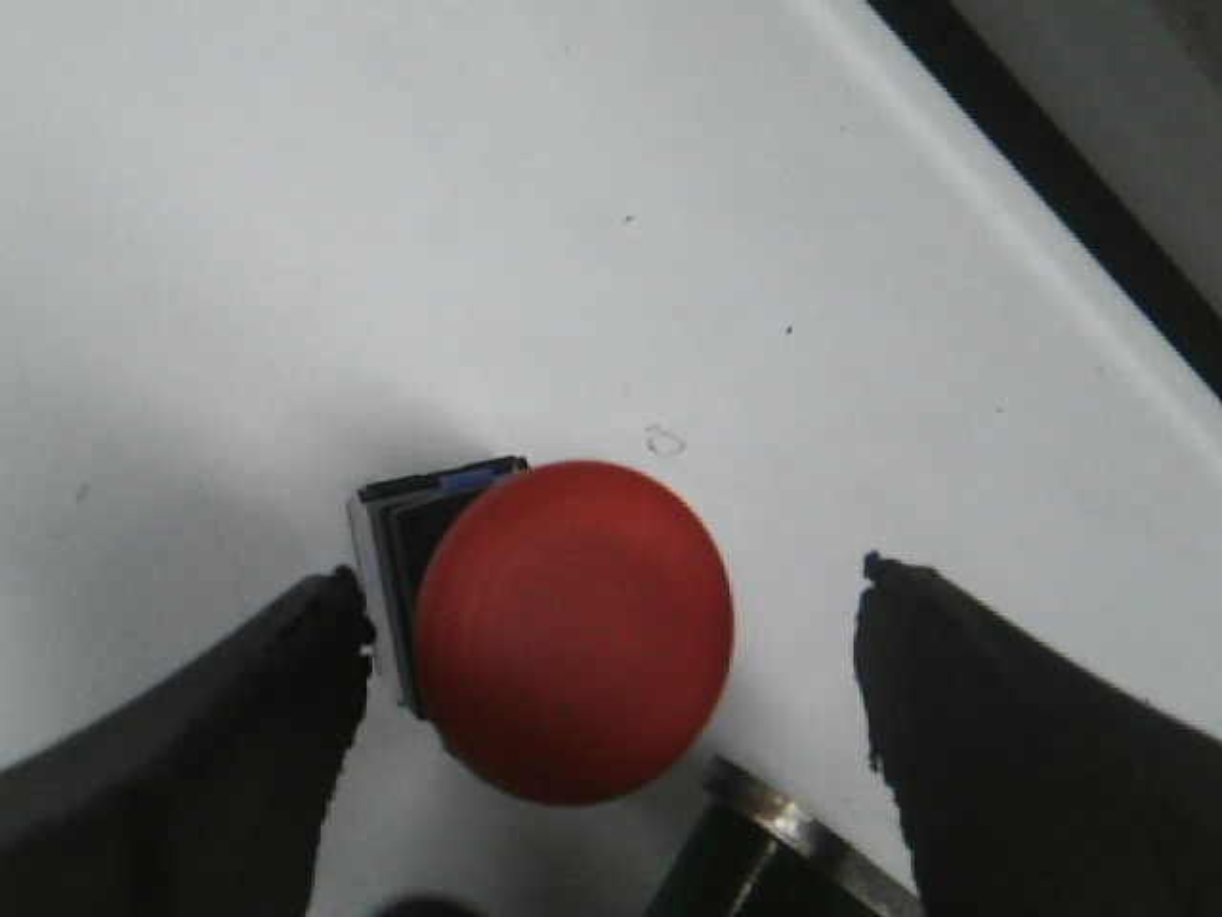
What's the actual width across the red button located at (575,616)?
38 mm
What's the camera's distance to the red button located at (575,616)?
106 mm
